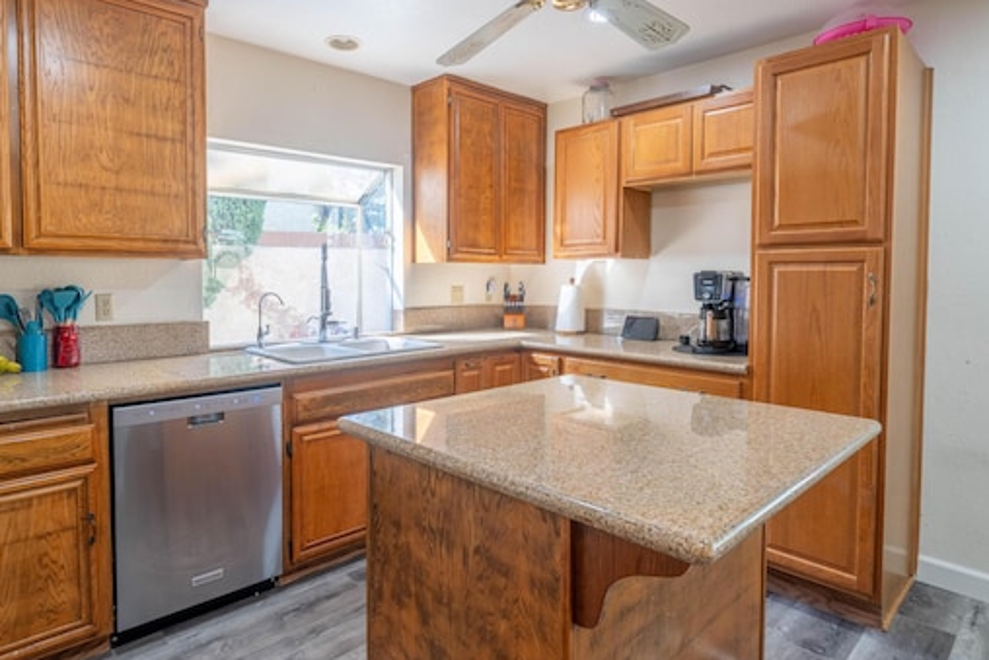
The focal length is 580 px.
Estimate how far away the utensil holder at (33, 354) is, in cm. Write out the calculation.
Edges: (31, 331), (31, 372)
Physical size ≈ 15.4 cm
Size in the image = 372 - 331 = 41 px
Depth = focal length × physical size / size in the image = 580 × 15.4 / 41 = 217.9 cm
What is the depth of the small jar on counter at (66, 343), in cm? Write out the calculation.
Edges: (65, 323), (66, 368)
Physical size ≈ 17.6 cm
Size in the image = √((66 - 65)² + (368 - 323)²) = 45 px
Depth = focal length × physical size / size in the image = 580 × 17.6 / 45 = 226.8 cm
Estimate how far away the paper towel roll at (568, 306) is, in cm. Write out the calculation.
Edges: (572, 278), (569, 334)
Physical size ≈ 34.2 cm
Size in the image = √((572 - 569)² + (334 - 278)²) = 56 px
Depth = focal length × physical size / size in the image = 580 × 34.2 / 56 = 354.2 cm
